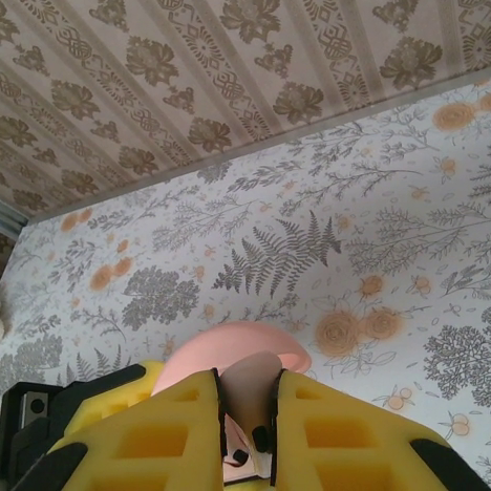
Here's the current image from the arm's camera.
Operator check: the floral cloth seen at (399, 236) left or right of TCP?

right

Would the hand remain short of the floral cloth seen at (399, 236) following a 0.7 metres forward move along its axis?

no

